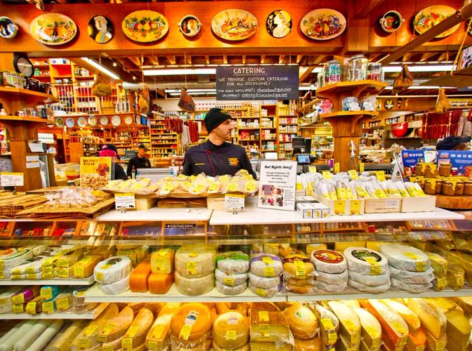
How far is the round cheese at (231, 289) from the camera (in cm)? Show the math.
Opposite edges: (215, 287), (246, 288)
True span ≈ 18.6 cm
Span in pixels = √((246 − 215)² + (288 − 287)²) = 31 px
Focal length ≈ 230 px
Depth = focal length × true span / span in pixels = 230 × 18.6 / 31 = 138.0 cm
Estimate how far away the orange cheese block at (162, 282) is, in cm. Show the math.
Opposite edges: (147, 283), (172, 283)
True span ≈ 15.3 cm
Span in pixels = 172 − 147 = 25 px
Depth = focal length × true span / span in pixels = 230 × 15.3 / 25 = 140.8 cm
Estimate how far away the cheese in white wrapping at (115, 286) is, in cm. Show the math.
Opposite edges: (98, 286), (129, 276)
True span ≈ 19.9 cm
Span in pixels = √((129 − 98)² + (286 − 276)²) = 33 px
Depth = focal length × true span / span in pixels = 230 × 19.9 / 33 = 138.7 cm
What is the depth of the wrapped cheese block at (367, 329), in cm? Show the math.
Opposite edges: (365, 309), (375, 350)
True span ≈ 26.2 cm
Span in pixels = √((375 − 365)² + (350 − 309)²) = 42 px
Depth = focal length × true span / span in pixels = 230 × 26.2 / 42 = 143.5 cm
